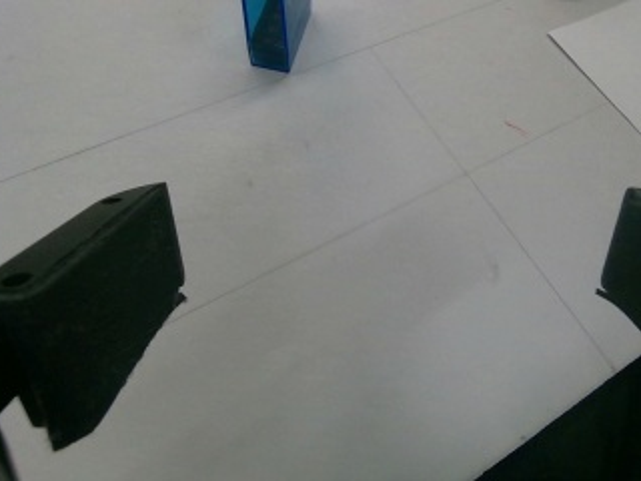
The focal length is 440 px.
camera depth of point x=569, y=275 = 182 mm
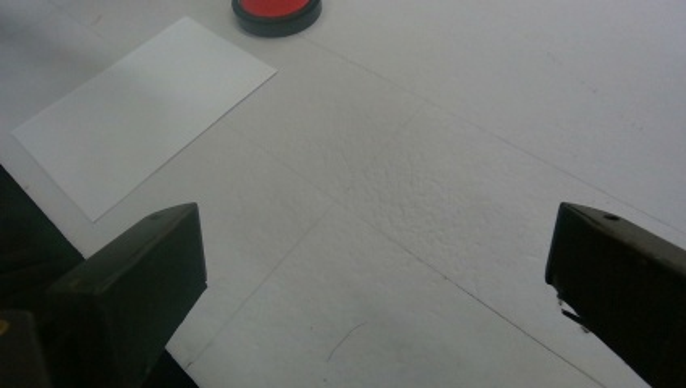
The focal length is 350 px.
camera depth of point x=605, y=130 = 207 mm
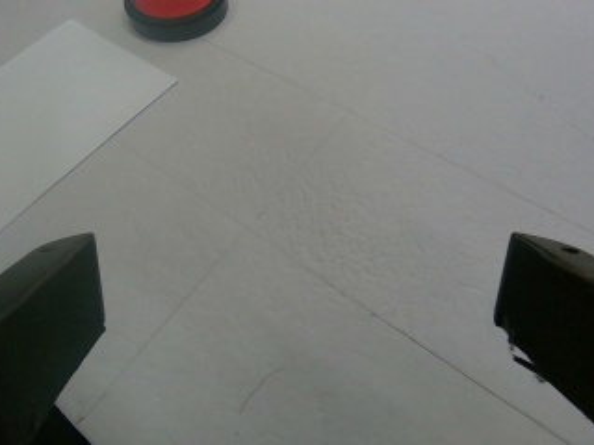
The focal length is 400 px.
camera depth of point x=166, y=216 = 194 mm
